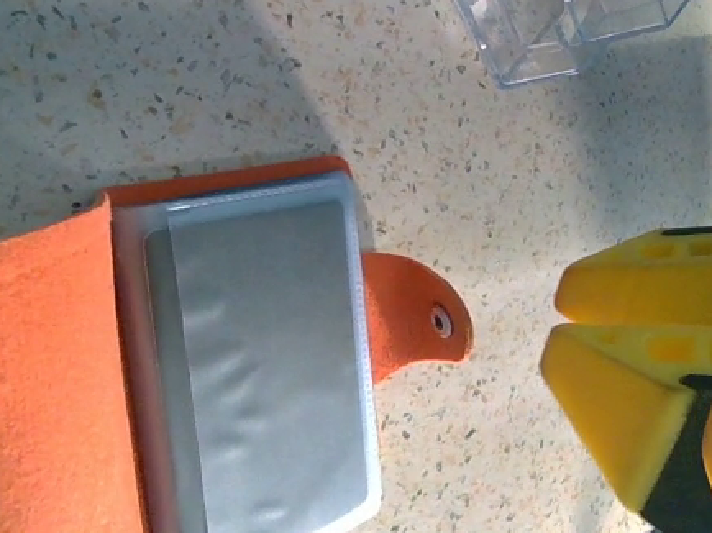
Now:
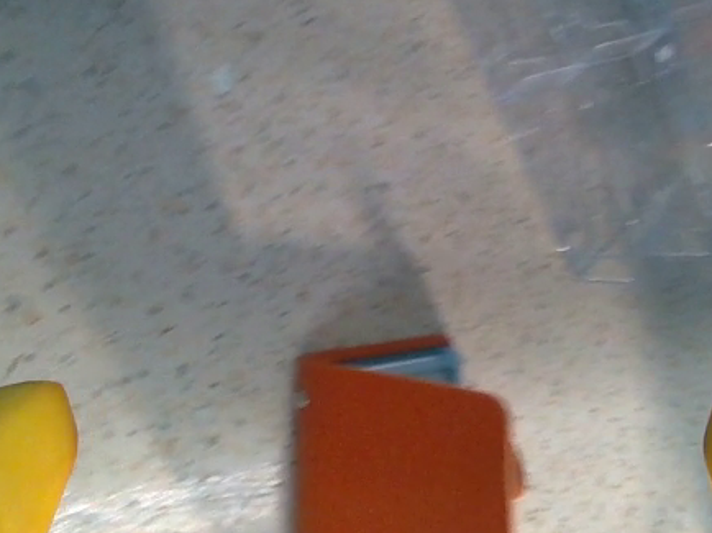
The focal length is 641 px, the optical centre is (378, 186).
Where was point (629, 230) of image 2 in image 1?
[555, 28]
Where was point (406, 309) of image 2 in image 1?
[274, 121]
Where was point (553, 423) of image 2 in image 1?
[490, 272]
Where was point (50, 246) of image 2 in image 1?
out of view
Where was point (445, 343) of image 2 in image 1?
[338, 169]
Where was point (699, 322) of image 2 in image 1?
[638, 144]
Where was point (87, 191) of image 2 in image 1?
out of view
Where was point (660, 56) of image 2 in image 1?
out of view
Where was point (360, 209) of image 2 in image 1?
out of view
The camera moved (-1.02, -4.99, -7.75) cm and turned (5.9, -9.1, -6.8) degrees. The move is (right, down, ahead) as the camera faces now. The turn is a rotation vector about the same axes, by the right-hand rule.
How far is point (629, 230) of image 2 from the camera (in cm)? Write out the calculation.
In image 1: (555, 28)
Lens distortion: small
Without the rotation = (555, 28) rotated by (-5.9, 9.1, 6.8) degrees = (681, 118)
Shift in y = 118 - 230 = -112 px
Pixels from centre = 118 - 186 = -68 px
Depth = (focal length * move down - pixels from centre * move ahead) / shift = (641 * (-4.99) - (-68) * (-7.75)) / (-112) = (-3198.59 - 527) / (-112) = -3725.59 / (-112) = 33.3 cm
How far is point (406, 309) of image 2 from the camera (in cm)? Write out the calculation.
In image 1: (274, 121)
Lens distortion: small
Without the rotation = (274, 121) rotated by (-5.9, 9.1, 6.8) degrees = (381, 182)
Shift in y = 182 - 309 = -127 px
Pixels from centre = 182 - 186 = -4 px
Depth = (focal length * move down - pixels from centre * move ahead) / shift = (641 * (-4.99) - (-4) * (-7.75)) / (-127) = (-3198.59 - 31) / (-127) = -3229.59 / (-127) = 25.4 cm
